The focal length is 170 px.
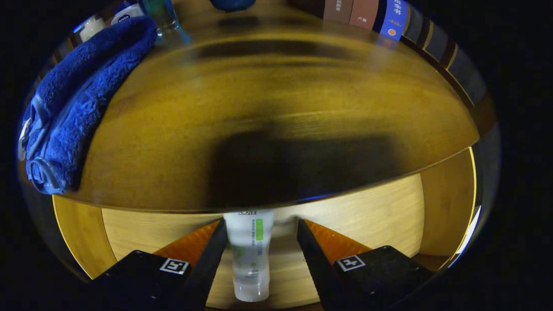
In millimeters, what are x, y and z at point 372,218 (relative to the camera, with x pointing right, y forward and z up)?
(94, 129, -68)

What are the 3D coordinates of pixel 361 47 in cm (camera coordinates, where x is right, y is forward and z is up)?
(6.6, 8.5, 9.2)

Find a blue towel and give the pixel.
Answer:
(79, 100)

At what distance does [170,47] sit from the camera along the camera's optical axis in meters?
0.082

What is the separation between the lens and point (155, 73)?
0.234 ft

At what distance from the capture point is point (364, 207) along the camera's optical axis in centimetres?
13.2

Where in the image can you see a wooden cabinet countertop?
(262, 95)

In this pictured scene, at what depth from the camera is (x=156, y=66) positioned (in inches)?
2.91

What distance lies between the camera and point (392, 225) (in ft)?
0.418

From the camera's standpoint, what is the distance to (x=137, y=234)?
0.111 m

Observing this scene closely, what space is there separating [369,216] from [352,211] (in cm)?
2.2

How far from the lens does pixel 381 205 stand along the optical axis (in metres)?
0.133

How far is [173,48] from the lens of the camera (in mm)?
81
